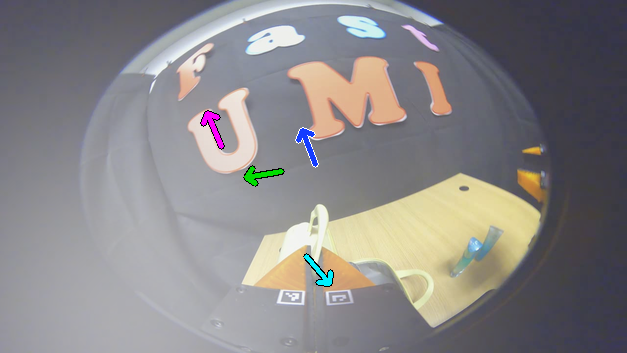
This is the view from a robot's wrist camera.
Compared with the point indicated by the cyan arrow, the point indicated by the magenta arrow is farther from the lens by 395 mm.
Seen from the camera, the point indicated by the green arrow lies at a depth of 589 mm.
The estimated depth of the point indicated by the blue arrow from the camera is 528 mm.
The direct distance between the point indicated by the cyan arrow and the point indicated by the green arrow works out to 586 mm.
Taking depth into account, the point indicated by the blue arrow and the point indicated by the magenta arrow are 406 mm apart.
